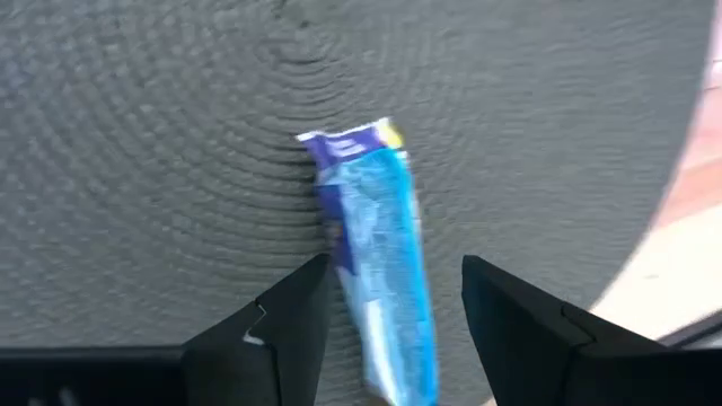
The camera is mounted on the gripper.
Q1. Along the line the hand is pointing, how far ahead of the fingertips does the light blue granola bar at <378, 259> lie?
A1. 0.4in.

